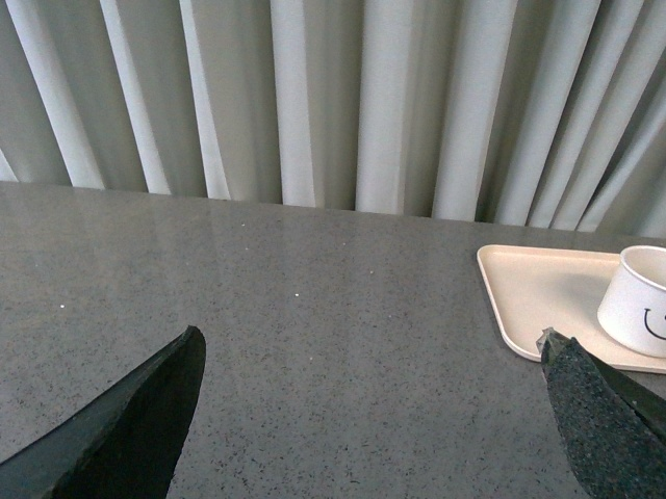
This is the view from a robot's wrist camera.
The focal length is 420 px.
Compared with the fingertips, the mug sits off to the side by 286 mm right.
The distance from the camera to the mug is 397 mm.
